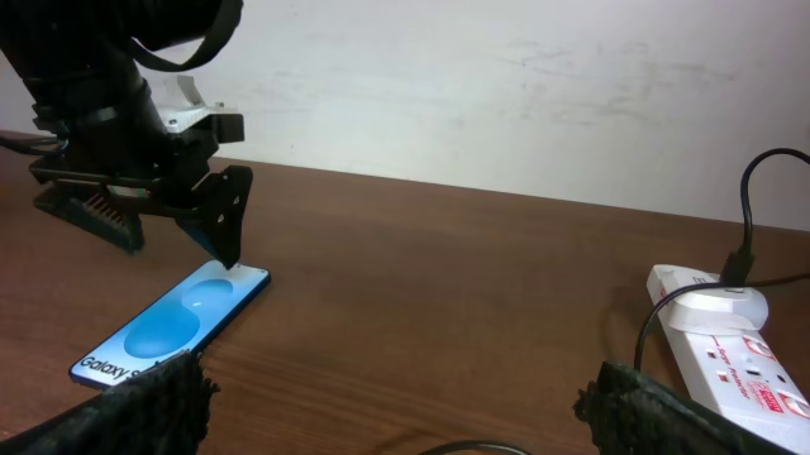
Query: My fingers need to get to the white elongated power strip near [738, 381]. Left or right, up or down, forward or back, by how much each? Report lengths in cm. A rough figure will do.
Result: 23 right; 14 down; 14 forward
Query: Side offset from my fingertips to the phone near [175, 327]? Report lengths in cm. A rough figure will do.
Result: 19 left
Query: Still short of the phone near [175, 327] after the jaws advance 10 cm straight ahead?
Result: Yes.
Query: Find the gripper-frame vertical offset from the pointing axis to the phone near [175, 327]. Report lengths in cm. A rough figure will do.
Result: 14 down
